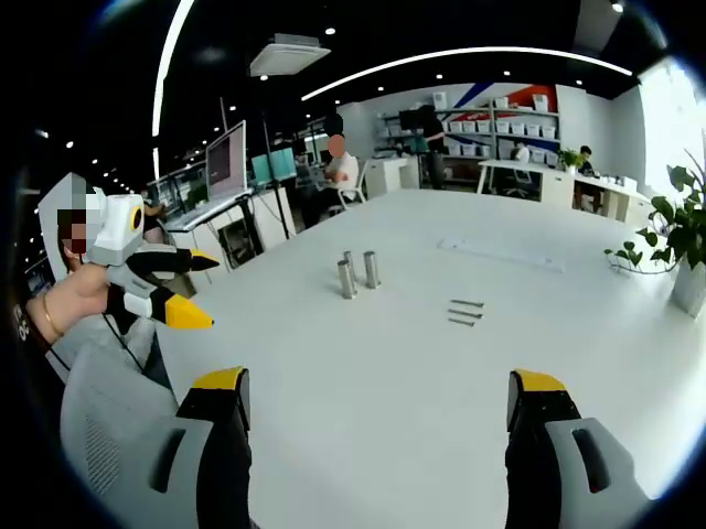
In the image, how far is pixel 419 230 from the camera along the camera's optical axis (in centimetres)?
62.1

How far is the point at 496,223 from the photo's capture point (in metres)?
0.61

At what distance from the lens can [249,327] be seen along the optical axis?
35.0 centimetres

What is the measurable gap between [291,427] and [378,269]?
332 millimetres

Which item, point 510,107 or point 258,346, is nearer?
point 258,346

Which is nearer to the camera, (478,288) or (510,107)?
(478,288)

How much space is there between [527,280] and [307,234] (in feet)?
2.00

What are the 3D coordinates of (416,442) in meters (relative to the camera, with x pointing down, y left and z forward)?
(0.162, -0.046, 0.173)

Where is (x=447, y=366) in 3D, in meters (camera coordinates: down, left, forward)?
(0.113, -0.094, 0.247)

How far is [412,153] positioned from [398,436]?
441.5 centimetres

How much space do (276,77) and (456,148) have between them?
411.0 cm

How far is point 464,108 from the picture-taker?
3.98 meters

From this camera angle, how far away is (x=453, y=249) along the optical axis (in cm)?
49.9

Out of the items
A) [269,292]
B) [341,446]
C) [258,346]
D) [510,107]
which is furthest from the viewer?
[510,107]

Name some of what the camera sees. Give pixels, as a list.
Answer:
- thin bracelet [49, 319]
- grey garment [105, 423]

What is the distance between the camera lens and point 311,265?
521 millimetres

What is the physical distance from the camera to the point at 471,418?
0.599ft

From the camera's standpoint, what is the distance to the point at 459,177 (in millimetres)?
4734
